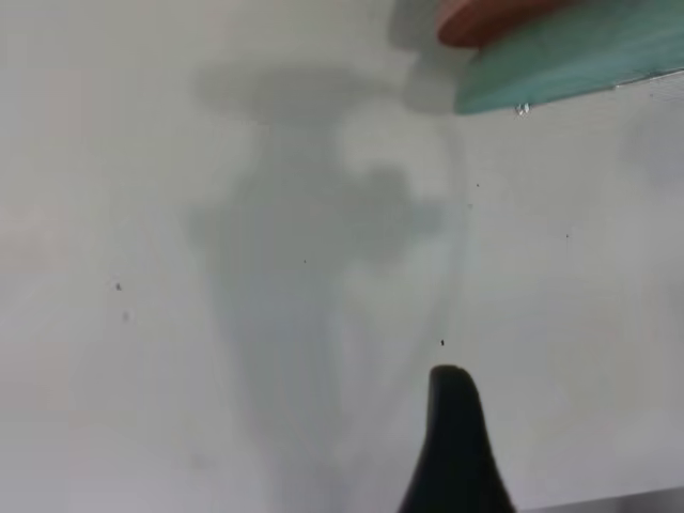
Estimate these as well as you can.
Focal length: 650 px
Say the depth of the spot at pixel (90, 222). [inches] 16.8 inches
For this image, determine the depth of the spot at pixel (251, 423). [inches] 18.0 inches
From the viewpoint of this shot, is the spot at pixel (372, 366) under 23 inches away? yes
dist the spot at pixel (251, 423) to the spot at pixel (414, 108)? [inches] 9.5 inches
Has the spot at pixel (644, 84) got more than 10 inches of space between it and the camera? yes
